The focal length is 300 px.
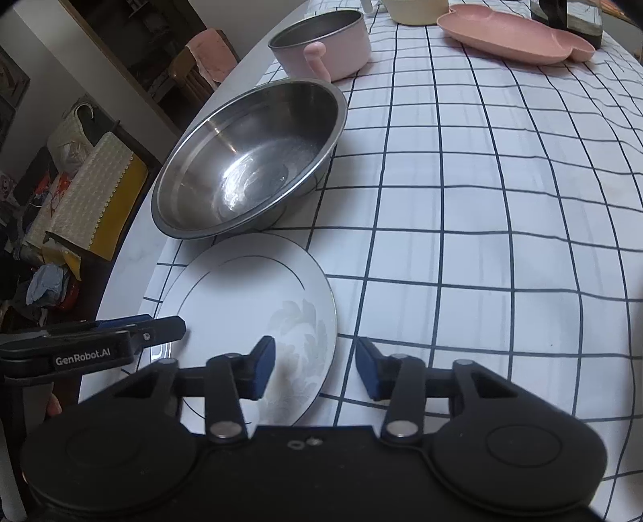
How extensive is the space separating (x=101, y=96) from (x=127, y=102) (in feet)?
0.708

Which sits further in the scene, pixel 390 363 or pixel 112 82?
pixel 112 82

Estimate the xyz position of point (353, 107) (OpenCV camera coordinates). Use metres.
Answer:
(0.039, -0.169, 0.271)

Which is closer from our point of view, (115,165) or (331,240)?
(331,240)

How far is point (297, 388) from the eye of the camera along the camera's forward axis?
0.534ft

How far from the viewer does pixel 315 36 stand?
0.312 metres

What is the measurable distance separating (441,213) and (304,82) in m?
0.170

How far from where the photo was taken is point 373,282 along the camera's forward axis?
184 mm

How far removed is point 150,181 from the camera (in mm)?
1657

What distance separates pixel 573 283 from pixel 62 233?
1.816 metres

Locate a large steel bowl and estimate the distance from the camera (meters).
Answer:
(249, 160), 0.286 meters

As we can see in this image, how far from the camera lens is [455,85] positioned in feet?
0.785

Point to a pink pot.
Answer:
(321,44)

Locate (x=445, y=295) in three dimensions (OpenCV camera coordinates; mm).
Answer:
(76, 13, 163)

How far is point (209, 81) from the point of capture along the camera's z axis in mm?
885

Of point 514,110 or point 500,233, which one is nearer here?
point 500,233

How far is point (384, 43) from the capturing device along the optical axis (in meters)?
0.324

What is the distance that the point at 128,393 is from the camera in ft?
0.225

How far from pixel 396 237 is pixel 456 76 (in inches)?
8.69

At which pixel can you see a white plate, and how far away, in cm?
[249,305], 20.8 cm

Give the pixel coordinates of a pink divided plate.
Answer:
(518, 36)
